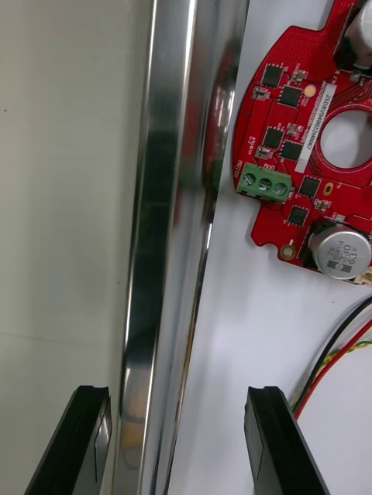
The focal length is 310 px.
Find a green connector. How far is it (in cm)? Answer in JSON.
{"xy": [260, 182], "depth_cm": 9.4}
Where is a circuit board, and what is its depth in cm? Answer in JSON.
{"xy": [277, 150], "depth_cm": 10.3}
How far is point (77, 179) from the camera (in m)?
0.11
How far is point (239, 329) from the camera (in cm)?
12.8
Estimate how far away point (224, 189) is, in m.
0.11
